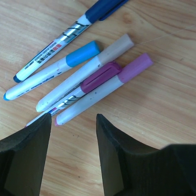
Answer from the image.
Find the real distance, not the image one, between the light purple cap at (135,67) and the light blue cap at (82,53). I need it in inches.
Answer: 1.9in
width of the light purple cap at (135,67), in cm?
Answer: 1.2cm
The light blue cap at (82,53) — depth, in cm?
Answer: 14.0cm
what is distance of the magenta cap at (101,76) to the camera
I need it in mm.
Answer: 146mm
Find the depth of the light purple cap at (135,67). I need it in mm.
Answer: 136mm
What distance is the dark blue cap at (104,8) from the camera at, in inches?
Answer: 4.7in
